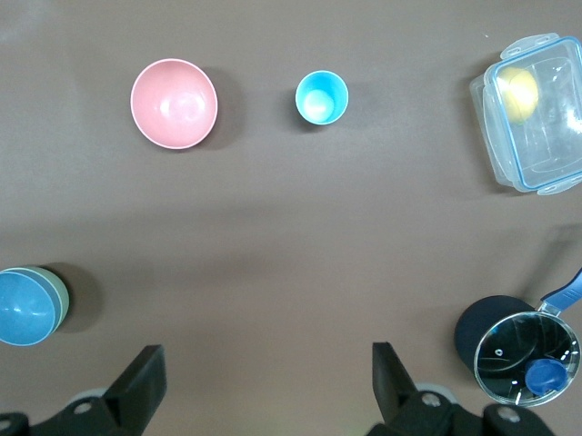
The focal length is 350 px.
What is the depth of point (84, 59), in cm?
58.0
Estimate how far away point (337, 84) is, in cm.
53.7
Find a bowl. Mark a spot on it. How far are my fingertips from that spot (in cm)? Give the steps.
Where the fingertips would meet: pixel (269, 347), depth ≈ 16.4 cm
Bowl: pixel (175, 102), depth ≈ 58.1 cm
Forward = object depth - fingertip depth = 58.1 - 16.4 = 41.7 cm
Right of the fingertips ≈ -18.5 cm
Down from the fingertips ≈ -25.5 cm
Distance = sqrt(forward^2 + right^2 + down^2) = sqrt(41.7^2 + (-18.5)^2 + (-25.5)^2) = 52.3 cm
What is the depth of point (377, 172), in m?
0.604
